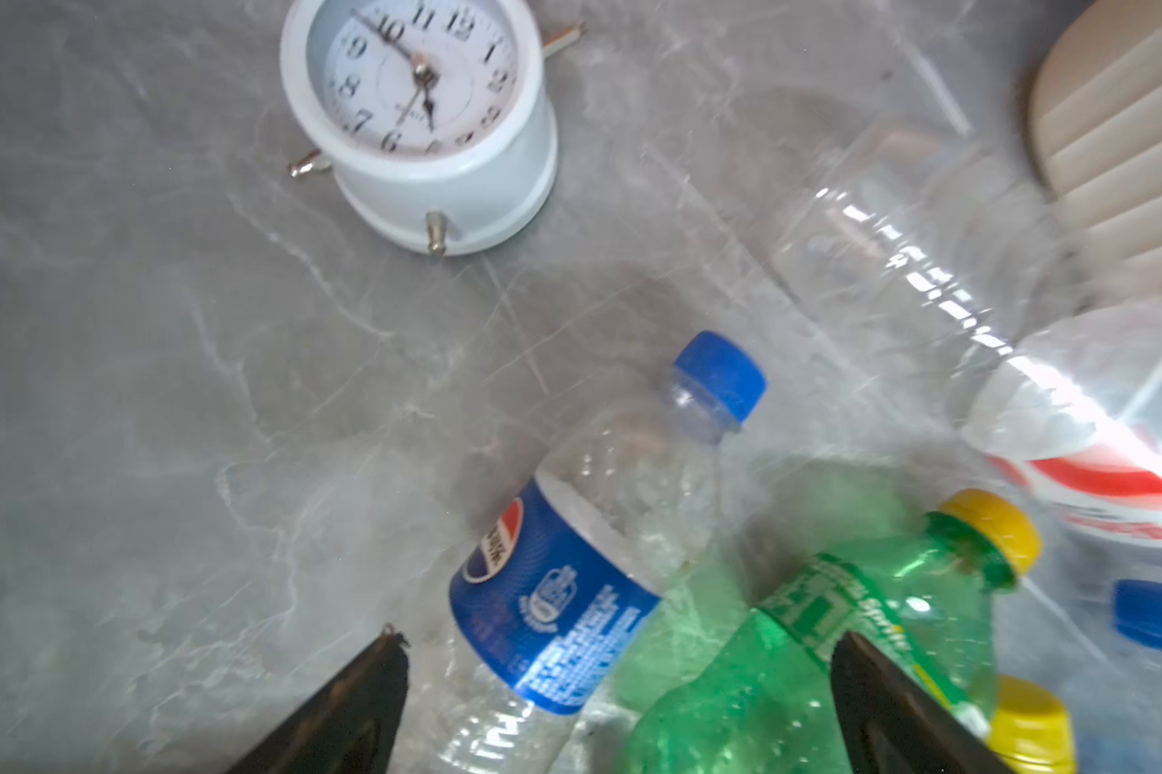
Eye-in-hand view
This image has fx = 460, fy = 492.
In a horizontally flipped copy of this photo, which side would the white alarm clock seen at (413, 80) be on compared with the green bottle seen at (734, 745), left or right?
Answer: right
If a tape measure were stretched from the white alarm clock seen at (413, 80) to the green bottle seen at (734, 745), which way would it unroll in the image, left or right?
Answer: right
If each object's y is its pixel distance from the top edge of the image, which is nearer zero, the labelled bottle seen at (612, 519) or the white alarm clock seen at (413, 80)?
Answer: the white alarm clock
